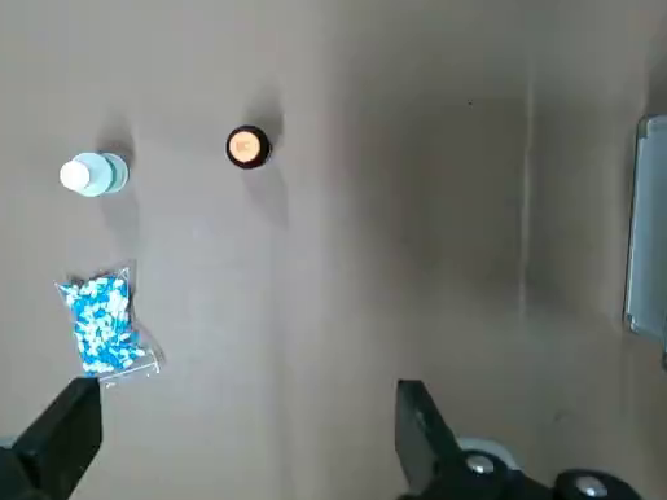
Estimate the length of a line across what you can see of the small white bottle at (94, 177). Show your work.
Real size ≈ 4.4 cm
Edge pixels: (94, 153), (94, 196)
Size in the image = 196 - 153 = 43 px
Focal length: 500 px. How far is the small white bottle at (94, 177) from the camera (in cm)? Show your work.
Distance = focal length × real size / size in the image = 500 × 4.4 / 43 = 51.2 cm
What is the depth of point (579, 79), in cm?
56.2
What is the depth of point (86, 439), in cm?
13.2
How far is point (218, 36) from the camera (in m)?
0.565
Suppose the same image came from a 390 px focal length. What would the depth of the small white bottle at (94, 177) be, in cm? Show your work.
Distance = focal length × real size / size in the image = 390 × 4.4 / 43 = 39.9 cm
